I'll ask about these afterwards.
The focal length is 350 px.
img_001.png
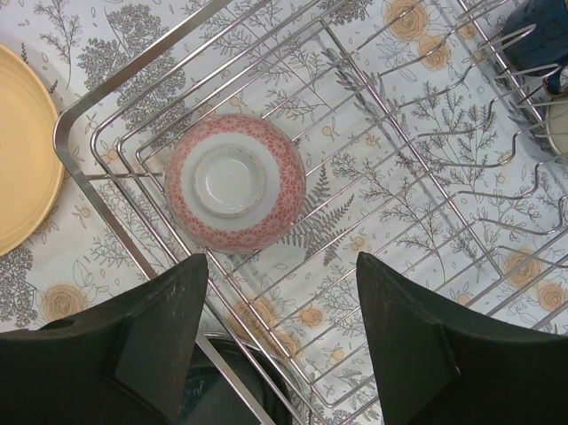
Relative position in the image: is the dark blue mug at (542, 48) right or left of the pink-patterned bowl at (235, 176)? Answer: right
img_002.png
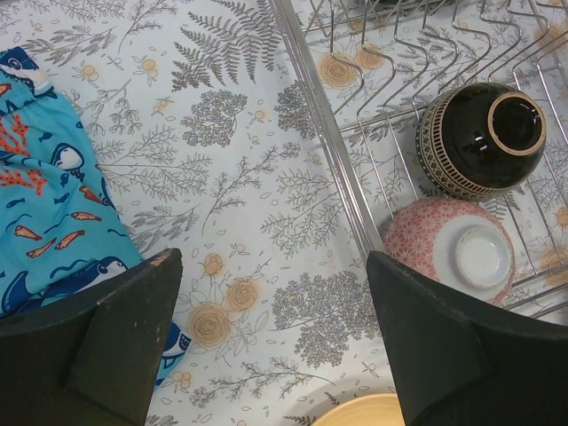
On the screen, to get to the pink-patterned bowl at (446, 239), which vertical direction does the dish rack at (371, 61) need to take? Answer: down
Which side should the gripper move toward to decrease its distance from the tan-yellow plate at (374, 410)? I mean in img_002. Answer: right
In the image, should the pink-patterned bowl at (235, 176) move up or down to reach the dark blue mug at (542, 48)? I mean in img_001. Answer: up
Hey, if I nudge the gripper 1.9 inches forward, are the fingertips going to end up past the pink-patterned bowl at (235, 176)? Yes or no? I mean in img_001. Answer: no
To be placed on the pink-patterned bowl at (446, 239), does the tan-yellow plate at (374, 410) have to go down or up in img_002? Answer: up
